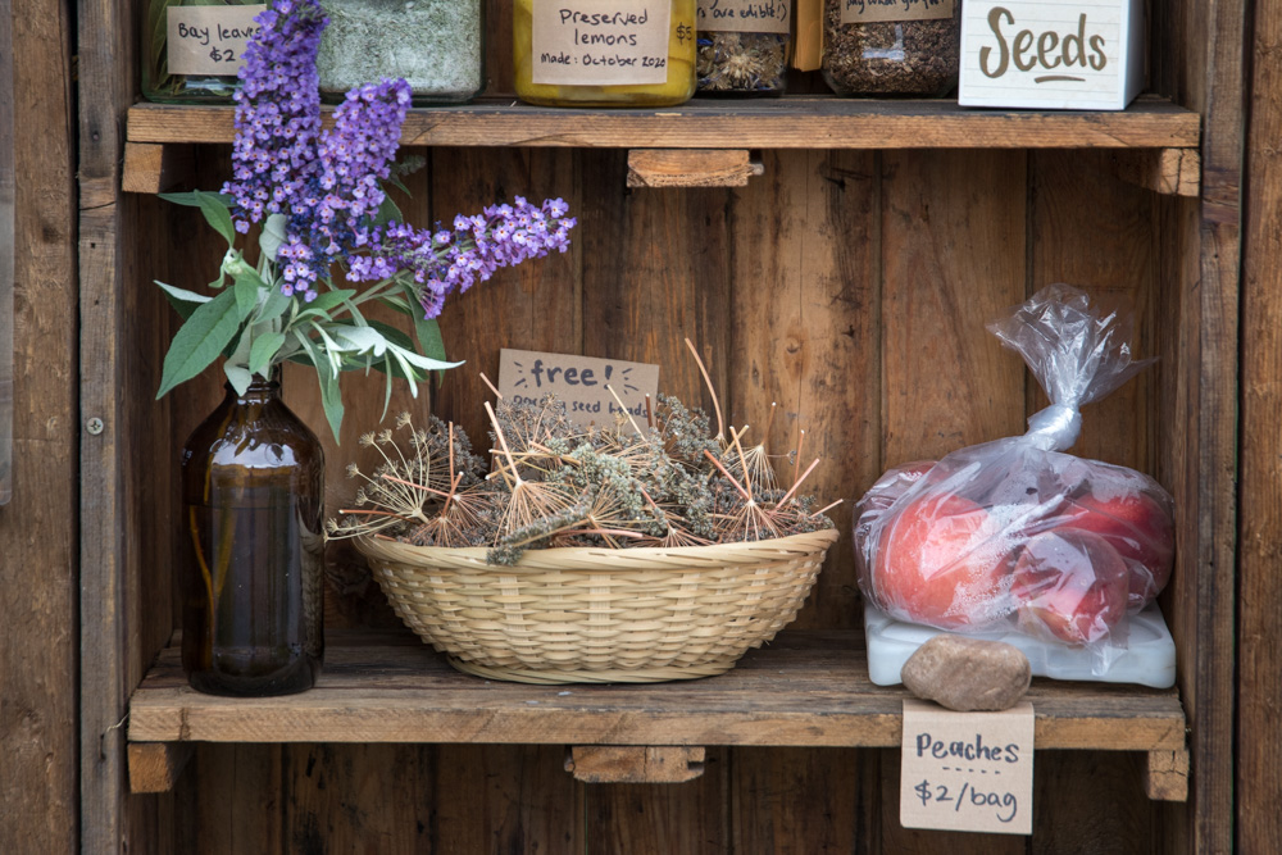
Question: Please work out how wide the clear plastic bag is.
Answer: It's about 20 cm across.

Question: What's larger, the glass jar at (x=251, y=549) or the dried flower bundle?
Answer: Looks like the dried flower bundle.

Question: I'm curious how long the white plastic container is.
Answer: I'd say 21 cm.

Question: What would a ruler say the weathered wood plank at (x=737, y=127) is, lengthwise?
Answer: I'd say 71 cm.

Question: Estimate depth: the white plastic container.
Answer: Somewhere near 128 cm.

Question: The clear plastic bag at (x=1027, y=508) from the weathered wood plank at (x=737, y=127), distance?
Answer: Close to 33 cm.

